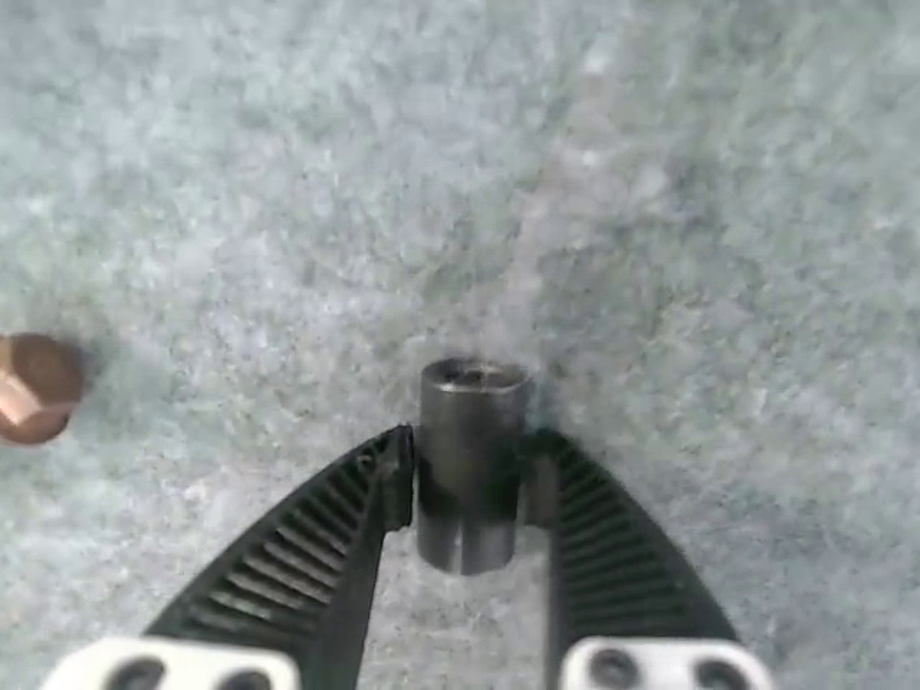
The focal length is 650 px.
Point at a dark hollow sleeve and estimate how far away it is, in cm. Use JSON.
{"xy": [472, 495], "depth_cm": 11.1}
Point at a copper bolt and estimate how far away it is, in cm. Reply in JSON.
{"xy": [32, 385], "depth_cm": 10.6}
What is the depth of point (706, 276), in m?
0.115
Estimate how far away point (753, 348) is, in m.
0.119
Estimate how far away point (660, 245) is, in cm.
11.4
